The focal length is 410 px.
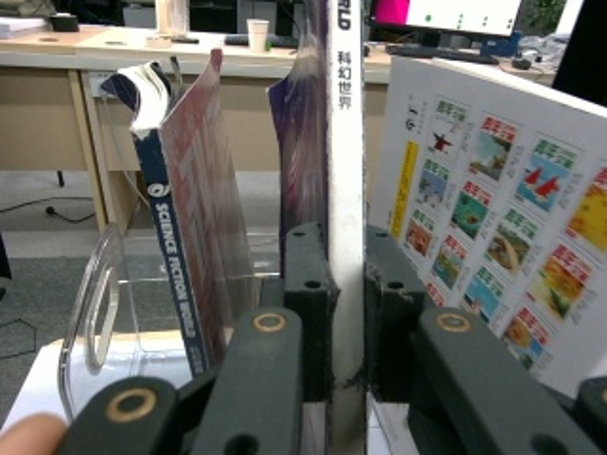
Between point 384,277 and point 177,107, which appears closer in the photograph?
point 384,277

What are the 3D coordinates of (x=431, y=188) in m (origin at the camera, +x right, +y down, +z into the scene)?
(0.081, -0.024, 0.258)

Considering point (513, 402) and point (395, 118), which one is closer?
point (513, 402)

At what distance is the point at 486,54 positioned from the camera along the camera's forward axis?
1.744 metres

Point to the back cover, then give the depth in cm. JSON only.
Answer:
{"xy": [530, 218], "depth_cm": 19.5}

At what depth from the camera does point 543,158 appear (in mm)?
187

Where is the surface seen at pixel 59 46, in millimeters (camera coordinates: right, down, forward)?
(-737, -548, 1237)

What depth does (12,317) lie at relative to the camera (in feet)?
4.152

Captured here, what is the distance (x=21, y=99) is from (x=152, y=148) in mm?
1509

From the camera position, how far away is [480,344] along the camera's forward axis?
0.218ft

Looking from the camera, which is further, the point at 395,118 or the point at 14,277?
the point at 14,277

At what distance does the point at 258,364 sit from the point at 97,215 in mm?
1680

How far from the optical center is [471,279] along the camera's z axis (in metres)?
0.231

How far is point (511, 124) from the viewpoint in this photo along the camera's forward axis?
0.659 ft

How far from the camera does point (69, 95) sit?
130.7 cm

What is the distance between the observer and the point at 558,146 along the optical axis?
0.180 meters

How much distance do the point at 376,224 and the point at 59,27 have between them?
1.611m

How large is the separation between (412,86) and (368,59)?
51.38 inches
